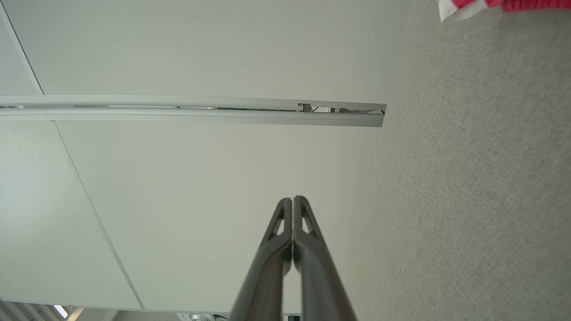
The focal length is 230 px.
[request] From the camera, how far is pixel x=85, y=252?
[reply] 82.7 cm
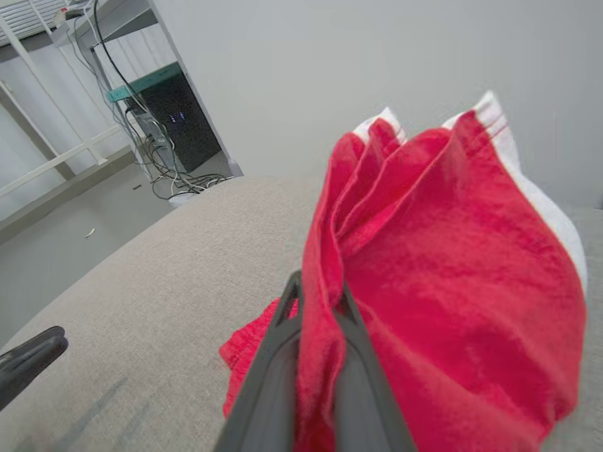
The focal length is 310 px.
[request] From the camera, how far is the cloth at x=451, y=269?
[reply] 13.9 cm
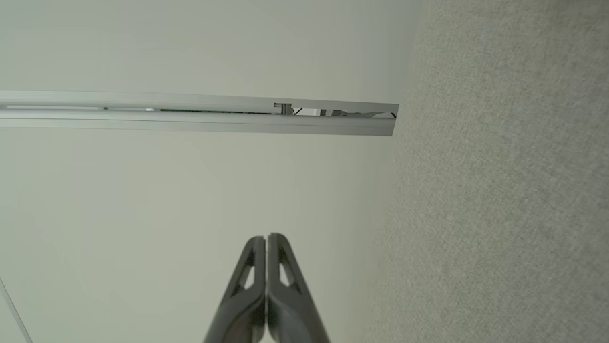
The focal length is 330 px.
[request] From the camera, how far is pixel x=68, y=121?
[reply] 51.2 cm
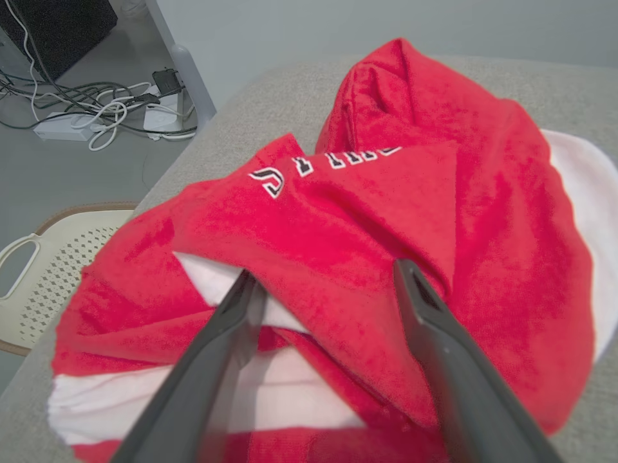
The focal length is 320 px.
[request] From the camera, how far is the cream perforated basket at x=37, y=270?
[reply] 52.7 cm
